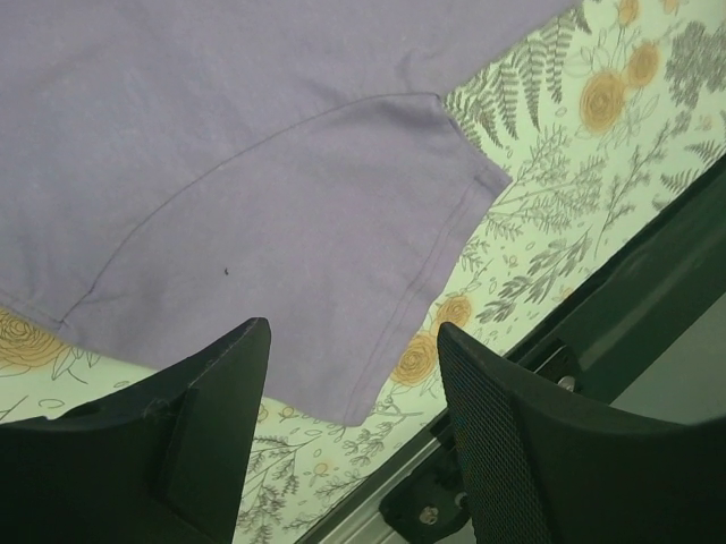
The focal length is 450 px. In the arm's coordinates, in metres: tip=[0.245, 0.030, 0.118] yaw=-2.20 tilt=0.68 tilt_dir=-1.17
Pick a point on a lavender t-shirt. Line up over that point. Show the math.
Lavender t-shirt: pixel (218, 163)
Where the gripper would land: (277, 254)
Gap right in the image: about -0.027 m
Gap up in the image: about 0.049 m
Image right, in the arm's axes = (cos(yaw), sin(yaw)) = (cos(-2.20), sin(-2.20)) = (-0.589, -0.808)
Image up, in the arm's axes = (-sin(yaw), cos(yaw)) = (0.808, -0.589)
Move = gap right * image right + gap up * image up = -0.027 * (-0.589, -0.808) + 0.049 * (0.808, -0.589) = (0.055, -0.007) m
New position = tip + move = (0.245, 0.030) + (0.055, -0.007) = (0.300, 0.023) m
Length of the move = sqrt(0.055^2 + (-0.007)^2) = 0.055 m
Already lined up (within 0.02 m)? 0.055 >= 0.02, so no
